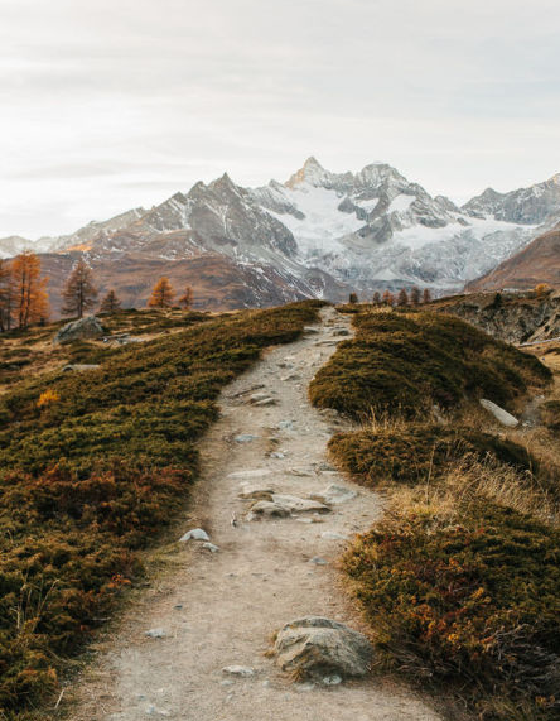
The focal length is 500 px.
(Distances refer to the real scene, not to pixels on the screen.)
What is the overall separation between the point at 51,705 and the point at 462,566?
515cm

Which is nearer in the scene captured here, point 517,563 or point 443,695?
point 443,695

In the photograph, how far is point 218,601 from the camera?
696 centimetres

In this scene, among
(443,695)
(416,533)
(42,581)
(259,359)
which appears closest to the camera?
(443,695)

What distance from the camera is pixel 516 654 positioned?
17.2ft

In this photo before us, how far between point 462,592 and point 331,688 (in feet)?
7.14

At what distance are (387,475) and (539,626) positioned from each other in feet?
19.5

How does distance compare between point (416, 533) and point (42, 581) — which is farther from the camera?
point (416, 533)

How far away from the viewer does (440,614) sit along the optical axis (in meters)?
5.93

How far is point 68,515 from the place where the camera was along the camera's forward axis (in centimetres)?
909

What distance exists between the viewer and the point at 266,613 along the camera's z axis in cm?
665

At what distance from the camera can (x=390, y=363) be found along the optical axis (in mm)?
20127

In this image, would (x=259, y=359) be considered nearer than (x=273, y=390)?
No

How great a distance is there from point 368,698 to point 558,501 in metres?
8.62

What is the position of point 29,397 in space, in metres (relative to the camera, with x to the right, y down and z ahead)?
(-10.06, 1.48, 20.12)

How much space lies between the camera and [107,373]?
71.8ft

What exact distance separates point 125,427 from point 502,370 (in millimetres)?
19851

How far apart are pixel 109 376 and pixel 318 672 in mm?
17904

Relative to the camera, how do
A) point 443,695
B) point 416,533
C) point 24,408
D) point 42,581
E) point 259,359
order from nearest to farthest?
point 443,695, point 42,581, point 416,533, point 24,408, point 259,359

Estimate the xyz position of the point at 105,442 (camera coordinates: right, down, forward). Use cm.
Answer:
(-455, 214, 1303)

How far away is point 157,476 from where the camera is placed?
35.4 ft

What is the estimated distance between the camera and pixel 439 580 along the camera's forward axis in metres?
6.57

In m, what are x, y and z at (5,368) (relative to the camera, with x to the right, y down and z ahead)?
(-20.88, 0.60, 38.16)
